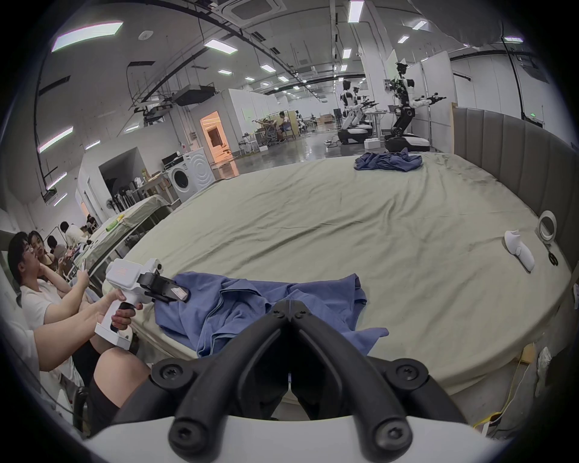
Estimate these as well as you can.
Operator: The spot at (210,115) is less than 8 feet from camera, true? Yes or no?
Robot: no
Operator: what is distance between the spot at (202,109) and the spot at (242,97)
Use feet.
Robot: 6.1 feet
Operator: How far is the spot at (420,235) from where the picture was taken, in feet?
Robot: 1.1 feet
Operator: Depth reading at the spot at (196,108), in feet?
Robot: 18.5 feet
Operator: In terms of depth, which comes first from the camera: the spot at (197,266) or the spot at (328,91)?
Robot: the spot at (197,266)
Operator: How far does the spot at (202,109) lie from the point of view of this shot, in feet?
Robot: 18.7 feet
